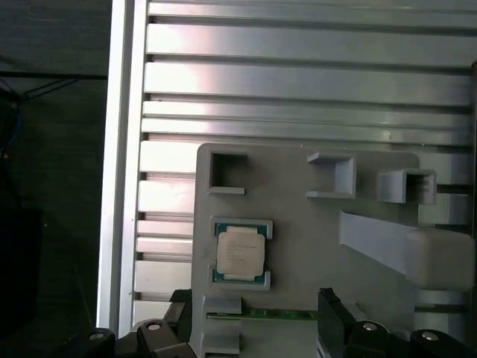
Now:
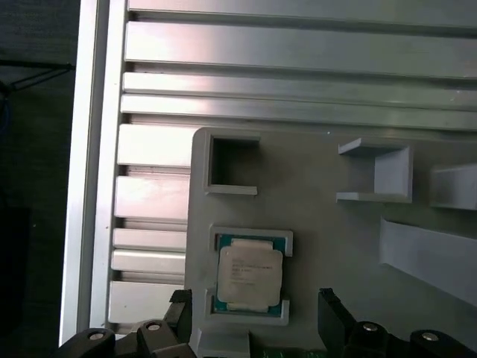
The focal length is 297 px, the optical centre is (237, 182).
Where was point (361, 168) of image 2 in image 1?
[325, 172]
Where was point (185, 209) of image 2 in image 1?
[192, 205]
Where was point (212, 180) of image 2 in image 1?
[212, 183]
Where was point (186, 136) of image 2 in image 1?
[192, 149]
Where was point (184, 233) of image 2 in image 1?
[191, 224]
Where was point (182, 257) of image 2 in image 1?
[190, 242]
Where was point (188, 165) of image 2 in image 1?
[193, 171]
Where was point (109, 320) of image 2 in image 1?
[135, 290]
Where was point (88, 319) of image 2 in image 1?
[118, 290]
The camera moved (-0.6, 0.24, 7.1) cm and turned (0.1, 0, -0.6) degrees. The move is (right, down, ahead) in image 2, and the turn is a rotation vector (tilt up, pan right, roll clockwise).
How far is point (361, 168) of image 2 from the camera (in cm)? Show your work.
Same point in image 1: (325, 172)
Lens distortion: small
Corrected for the turn = (325, 172) rotated by (-0.1, 0, 0.6) degrees = (325, 173)
Parallax in x = 325 − 361 = -36 px
Pixels from centre = 325 − 237 = 88 px
Depth = (focal length × move right − pixels from centre × move ahead) ÷ parallax = (297 × (-0.6) − 88 × 7.1) ÷ (-36) = (-178.2 − 624.8) ÷ (-36) = -803 ÷ (-36) = 22.3 cm
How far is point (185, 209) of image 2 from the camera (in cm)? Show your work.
Same point in image 1: (192, 205)
Lens distortion: small
Corrected for the turn = (192, 205) rotated by (-0.1, 0, 0.6) degrees = (192, 205)
Parallax in x = 192 − 185 = 7 px, too small to triangulate
Depth ≈ 22.4 cm
